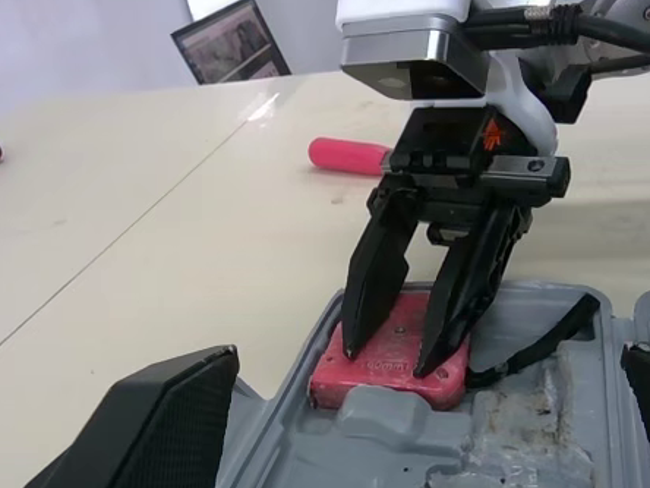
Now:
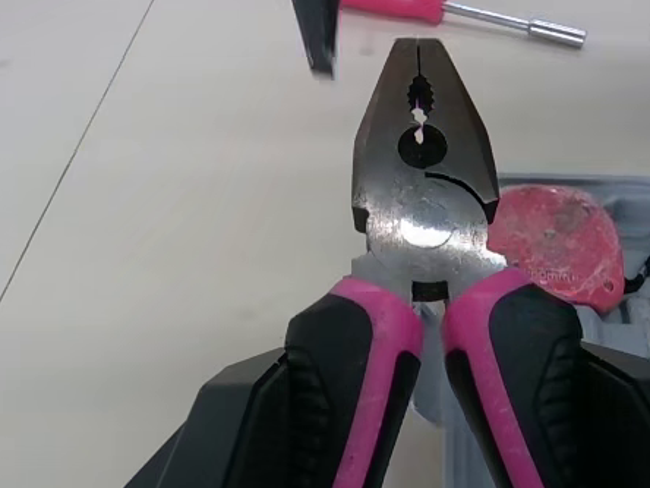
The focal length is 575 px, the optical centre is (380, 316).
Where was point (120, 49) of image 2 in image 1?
[151, 206]
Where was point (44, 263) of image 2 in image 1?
[13, 354]
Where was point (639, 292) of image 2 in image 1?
[492, 387]
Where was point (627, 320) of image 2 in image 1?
[469, 412]
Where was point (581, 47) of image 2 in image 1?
hidden
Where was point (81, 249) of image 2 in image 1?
[45, 345]
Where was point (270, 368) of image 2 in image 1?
on the gripper
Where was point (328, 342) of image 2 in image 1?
moved
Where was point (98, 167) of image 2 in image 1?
[90, 287]
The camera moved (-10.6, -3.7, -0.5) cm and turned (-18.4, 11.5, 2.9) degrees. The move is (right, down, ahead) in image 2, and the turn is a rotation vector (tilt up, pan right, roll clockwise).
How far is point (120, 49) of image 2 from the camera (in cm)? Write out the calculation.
Match in image 1: (151, 206)
Lens distortion: small
Without the rotation = (151, 206) rotated by (18.4, -11.5, -2.9) degrees = (-53, -15)
Disparity in x = -53 - 120 = -173 px
Pixels from centre = -53 - 380 = -433 px
Depth = (focal length * move right - pixels from centre * move ahead) / disparity = (575 * (-10.6) - (-433) * (-0.5)) / (-173) = (-6095 - 216.5) / (-173) = -6311.5 / (-173) = 36.5 cm
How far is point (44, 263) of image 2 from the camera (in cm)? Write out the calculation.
Match in image 1: (13, 354)
Lens distortion: small
Without the rotation = (13, 354) rotated by (18.4, -11.5, -2.9) degrees = (-193, 182)
Disparity in x = -193 - 44 = -237 px
Pixels from centre = -193 - 380 = -573 px
Depth = (focal length * move right - pixels from centre * move ahead) / disparity = (575 * (-10.6) - (-573) * (-0.5)) / (-237) = (-6095 - 286.5) / (-237) = -6381.5 / (-237) = 26.9 cm
